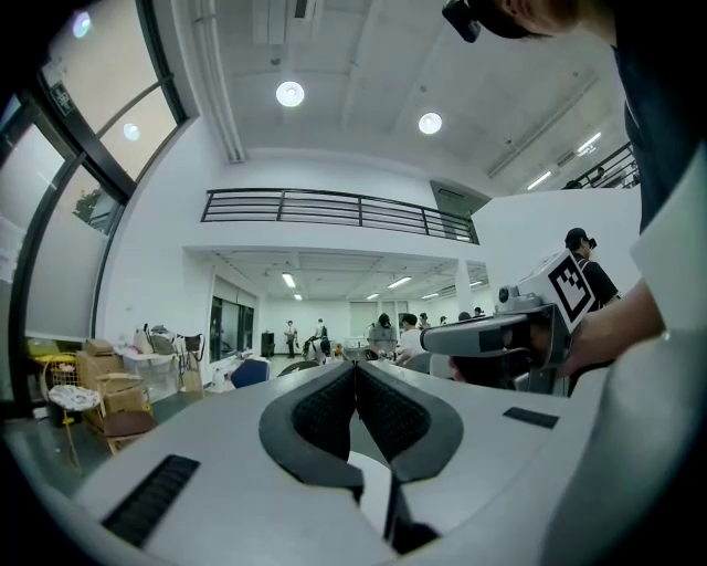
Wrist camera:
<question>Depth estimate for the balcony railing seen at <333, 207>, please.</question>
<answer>3.49 m</answer>
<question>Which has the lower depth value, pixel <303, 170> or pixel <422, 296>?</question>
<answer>pixel <303, 170></answer>
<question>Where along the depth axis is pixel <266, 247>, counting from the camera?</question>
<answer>2.81 m</answer>
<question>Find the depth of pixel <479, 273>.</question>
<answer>5.45 m</answer>
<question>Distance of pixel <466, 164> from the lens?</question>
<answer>4.93 m</answer>
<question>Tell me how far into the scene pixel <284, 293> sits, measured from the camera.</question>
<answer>7.01 m</answer>
